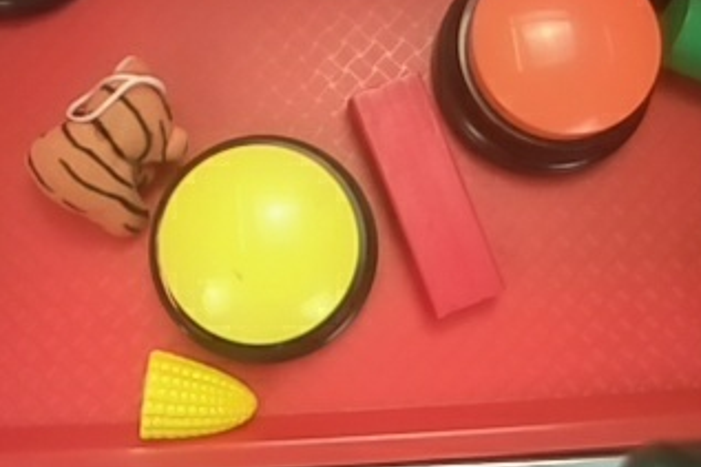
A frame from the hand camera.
Q: When pixel columns are numbered from the left, which object has the smaller column index, the orange striped plush toy or the glossy orange button at [558, 47]?
A: The orange striped plush toy.
Q: Viewed from the camera, which direction does the glossy orange button at [558, 47] move if it trades places with the orange striped plush toy: left or right?
A: Left.
Q: Scanning the photo from top to bottom, do you reach the glossy orange button at [558, 47] before the orange striped plush toy?
A: Yes.
